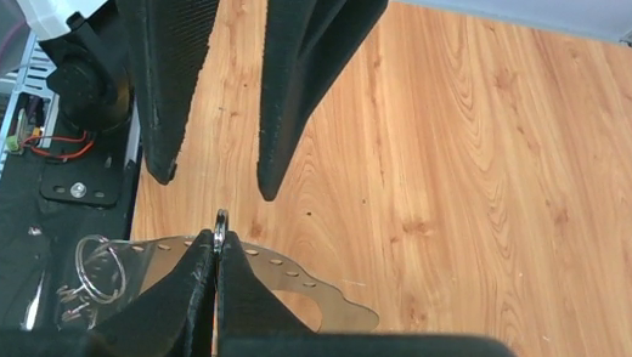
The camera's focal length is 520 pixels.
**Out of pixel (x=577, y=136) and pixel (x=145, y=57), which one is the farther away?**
Pixel (x=577, y=136)

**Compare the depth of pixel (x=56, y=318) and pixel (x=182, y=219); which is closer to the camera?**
Pixel (x=56, y=318)

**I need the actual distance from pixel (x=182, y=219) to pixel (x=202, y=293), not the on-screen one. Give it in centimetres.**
39.3 centimetres

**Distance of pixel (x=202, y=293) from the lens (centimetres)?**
9.7 centimetres

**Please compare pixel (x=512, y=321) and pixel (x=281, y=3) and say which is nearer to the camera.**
Pixel (x=281, y=3)

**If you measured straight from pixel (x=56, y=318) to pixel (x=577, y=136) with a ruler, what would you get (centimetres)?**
62.7 centimetres

